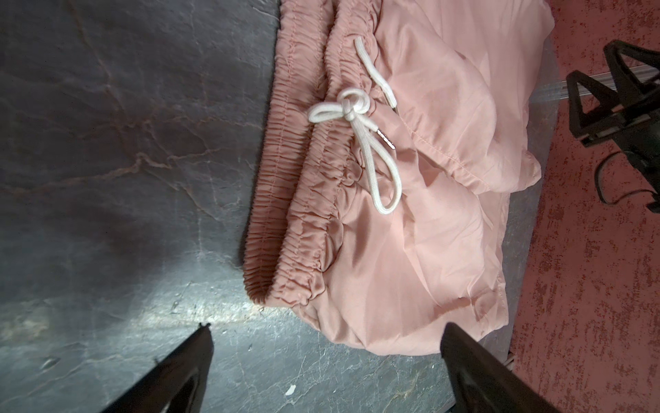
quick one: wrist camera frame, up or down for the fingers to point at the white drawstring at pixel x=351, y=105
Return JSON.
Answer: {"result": "up"}
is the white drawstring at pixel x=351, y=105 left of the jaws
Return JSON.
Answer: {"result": false}
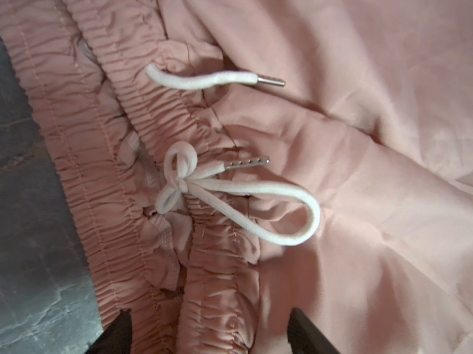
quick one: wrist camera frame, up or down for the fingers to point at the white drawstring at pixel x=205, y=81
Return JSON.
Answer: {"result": "up"}
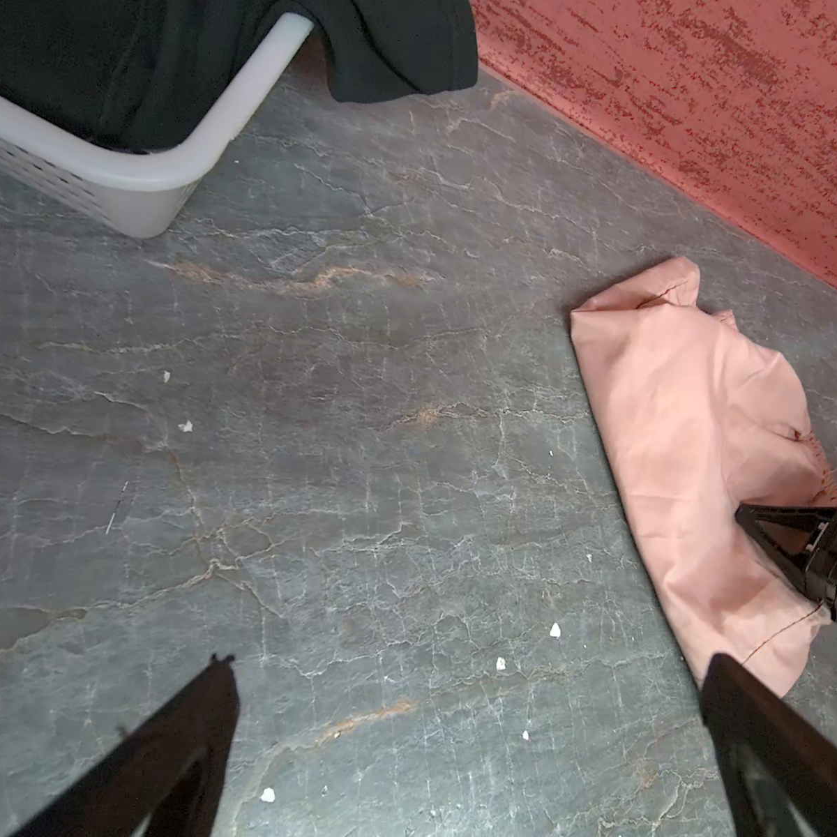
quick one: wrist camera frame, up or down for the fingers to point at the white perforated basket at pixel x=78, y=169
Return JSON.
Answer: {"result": "up"}
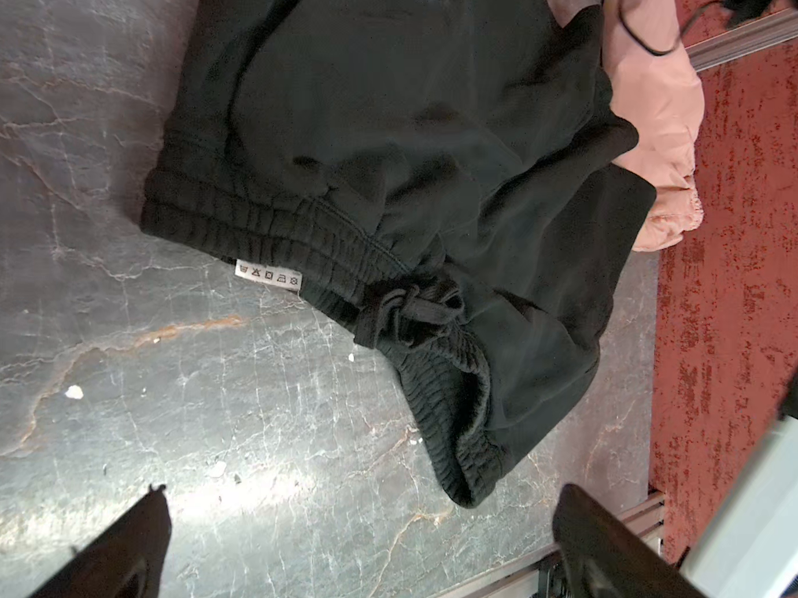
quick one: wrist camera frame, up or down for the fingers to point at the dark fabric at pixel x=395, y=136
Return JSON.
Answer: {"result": "up"}
